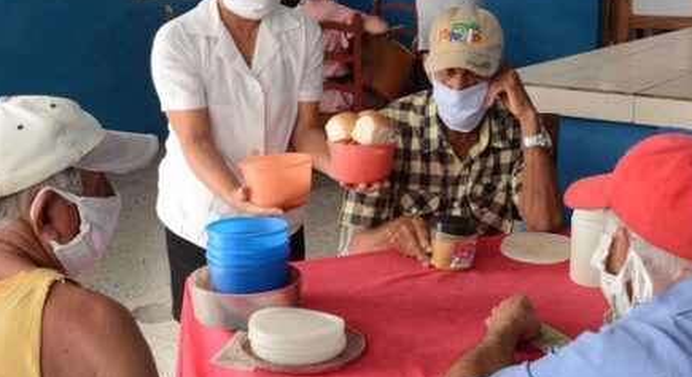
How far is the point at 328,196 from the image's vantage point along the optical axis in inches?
227

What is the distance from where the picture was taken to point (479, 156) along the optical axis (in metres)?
2.56

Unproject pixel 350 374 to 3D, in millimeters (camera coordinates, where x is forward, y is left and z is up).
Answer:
(1633, -8, -290)

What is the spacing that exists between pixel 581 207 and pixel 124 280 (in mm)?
2966

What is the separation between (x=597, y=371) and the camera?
1.25 metres

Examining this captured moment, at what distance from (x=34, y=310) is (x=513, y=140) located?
4.95 feet

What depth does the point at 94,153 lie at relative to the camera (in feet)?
5.25

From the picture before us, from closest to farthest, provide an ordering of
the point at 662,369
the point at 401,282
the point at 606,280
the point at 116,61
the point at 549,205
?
the point at 662,369
the point at 606,280
the point at 401,282
the point at 549,205
the point at 116,61

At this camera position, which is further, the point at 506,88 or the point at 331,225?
the point at 331,225

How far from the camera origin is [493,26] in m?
2.45

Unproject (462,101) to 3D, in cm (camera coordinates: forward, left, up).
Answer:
(248, -28, 21)

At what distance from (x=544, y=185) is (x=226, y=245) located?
3.12ft

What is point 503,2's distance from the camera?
304 inches

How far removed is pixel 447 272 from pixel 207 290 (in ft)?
1.68

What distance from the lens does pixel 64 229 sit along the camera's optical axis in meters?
1.54

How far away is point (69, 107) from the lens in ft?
5.12

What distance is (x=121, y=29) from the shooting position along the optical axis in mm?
6747

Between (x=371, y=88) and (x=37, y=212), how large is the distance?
4926mm

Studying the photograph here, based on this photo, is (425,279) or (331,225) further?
(331,225)

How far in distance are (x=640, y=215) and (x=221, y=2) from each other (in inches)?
63.6

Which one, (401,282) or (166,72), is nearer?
(401,282)

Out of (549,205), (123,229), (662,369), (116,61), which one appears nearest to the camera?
(662,369)

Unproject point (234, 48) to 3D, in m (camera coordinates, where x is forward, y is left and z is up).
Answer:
(2.65, 0.28, 0.36)
